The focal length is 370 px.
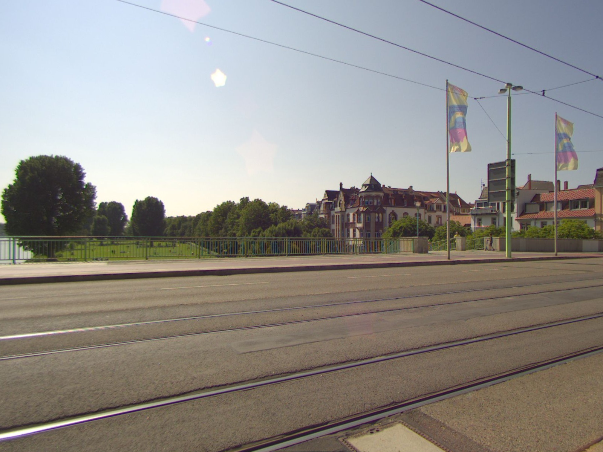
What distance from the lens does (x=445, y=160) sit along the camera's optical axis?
2093cm

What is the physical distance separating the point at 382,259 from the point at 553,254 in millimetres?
15064

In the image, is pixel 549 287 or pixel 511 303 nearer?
pixel 511 303

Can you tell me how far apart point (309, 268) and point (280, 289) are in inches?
238

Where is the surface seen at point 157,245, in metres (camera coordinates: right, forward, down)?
(-6.88, 18.18, 0.88)

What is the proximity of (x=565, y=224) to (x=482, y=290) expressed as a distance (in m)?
41.9

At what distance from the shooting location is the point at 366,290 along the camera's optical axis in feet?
28.2

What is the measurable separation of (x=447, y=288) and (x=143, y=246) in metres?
14.2

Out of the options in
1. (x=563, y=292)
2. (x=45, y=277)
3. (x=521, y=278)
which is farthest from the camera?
(x=45, y=277)

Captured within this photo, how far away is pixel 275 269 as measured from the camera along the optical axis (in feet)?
49.1

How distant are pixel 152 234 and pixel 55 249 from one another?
3814mm

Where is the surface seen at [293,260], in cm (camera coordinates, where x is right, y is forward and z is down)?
(-36, 1702, 150)

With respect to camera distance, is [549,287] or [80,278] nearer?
[549,287]

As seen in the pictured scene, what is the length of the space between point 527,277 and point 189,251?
1481 centimetres

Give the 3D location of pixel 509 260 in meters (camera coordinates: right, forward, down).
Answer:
(11.82, 20.46, 1.87)

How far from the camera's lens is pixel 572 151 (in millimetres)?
25432

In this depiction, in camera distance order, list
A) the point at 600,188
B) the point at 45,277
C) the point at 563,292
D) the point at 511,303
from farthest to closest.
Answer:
the point at 600,188, the point at 45,277, the point at 563,292, the point at 511,303

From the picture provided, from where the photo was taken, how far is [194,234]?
19071 millimetres

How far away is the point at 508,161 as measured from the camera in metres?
23.4

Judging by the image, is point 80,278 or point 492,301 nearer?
point 492,301

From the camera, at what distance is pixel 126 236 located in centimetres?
1762

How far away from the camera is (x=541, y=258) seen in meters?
21.6

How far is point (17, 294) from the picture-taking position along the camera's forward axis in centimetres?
866
